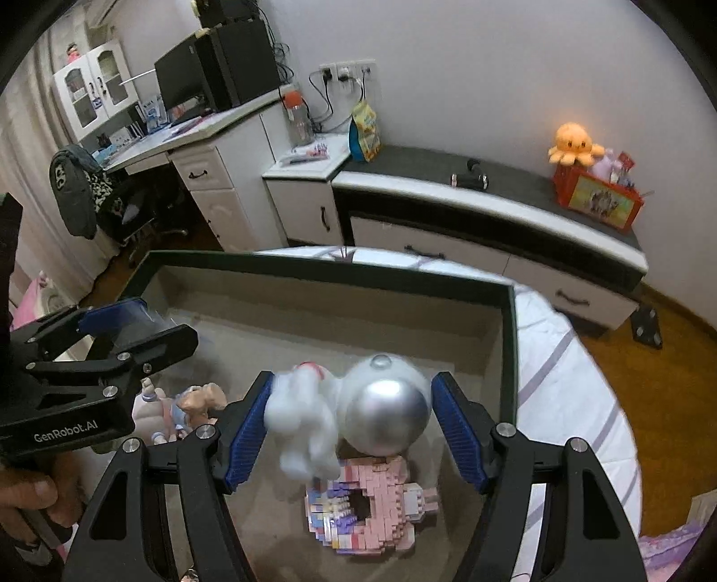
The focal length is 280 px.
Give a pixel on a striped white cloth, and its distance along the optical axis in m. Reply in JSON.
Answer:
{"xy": [569, 385], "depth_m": 0.136}

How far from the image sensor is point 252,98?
2.595 ft

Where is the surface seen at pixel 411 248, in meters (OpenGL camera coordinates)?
(0.212, 0.214, -0.985)

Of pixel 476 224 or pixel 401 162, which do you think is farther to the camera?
pixel 401 162

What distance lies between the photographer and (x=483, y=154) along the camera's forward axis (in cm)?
87.9

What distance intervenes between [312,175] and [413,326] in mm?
868

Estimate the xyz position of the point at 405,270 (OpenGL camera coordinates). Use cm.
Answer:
(2.7, 1.9, -14.2)

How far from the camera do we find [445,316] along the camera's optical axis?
0.502 ft

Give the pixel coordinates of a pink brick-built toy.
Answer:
[367,509]

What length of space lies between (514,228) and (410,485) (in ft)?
2.680

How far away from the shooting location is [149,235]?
1448 mm

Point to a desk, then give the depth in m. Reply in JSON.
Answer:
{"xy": [197, 152], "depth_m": 0.745}

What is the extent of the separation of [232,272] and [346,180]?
31.82 inches

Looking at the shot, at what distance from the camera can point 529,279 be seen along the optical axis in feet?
2.642

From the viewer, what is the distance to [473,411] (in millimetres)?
81

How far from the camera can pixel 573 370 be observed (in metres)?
0.140

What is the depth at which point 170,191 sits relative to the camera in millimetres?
1306

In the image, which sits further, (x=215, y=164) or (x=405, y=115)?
(x=405, y=115)

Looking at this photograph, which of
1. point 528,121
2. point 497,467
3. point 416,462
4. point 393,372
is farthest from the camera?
point 528,121

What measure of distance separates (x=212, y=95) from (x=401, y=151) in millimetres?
796
